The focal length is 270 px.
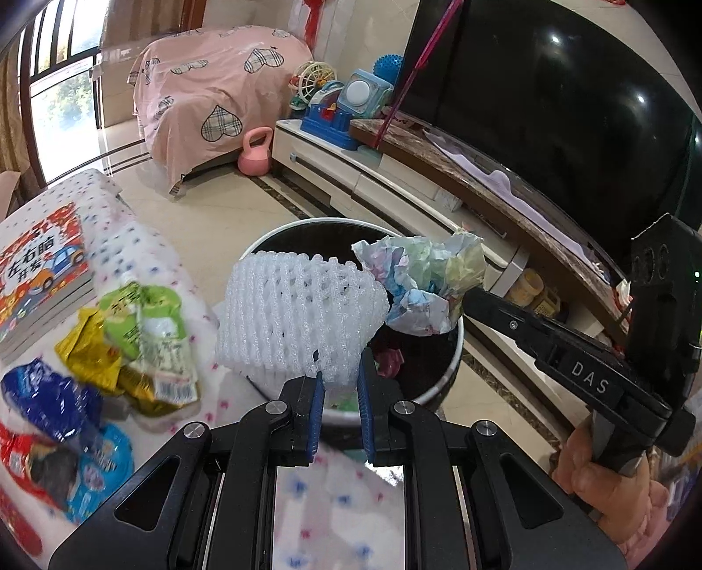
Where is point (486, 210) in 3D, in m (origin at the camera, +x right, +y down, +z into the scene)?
(0.430, -0.224, 0.675)

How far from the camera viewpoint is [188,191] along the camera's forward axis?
1.13m

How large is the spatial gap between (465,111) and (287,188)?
90.1 cm

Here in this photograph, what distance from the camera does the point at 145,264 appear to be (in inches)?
8.83

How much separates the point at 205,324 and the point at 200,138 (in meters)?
1.19

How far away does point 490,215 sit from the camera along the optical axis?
2.210ft

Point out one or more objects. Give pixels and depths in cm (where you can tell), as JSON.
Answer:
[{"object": "dotted tablecloth", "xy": [145, 245], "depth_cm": 24.3}, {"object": "paper ball", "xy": [425, 285], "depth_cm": 14.5}, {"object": "picture book", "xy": [39, 267]}, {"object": "white foam fruit net", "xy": [298, 319]}]

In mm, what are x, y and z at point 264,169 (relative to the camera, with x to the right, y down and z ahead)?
(-379, -617, 1283)

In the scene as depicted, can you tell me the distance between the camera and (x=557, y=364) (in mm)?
88

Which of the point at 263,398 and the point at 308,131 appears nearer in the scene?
the point at 263,398

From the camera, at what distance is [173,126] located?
0.87m

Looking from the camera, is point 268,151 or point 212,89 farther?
point 268,151

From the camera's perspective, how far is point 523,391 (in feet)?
2.51

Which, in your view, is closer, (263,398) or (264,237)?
(263,398)

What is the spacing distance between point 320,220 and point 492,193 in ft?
2.15

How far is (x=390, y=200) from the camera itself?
0.87 m

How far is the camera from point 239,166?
4.134 ft

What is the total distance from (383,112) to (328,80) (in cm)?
38.0
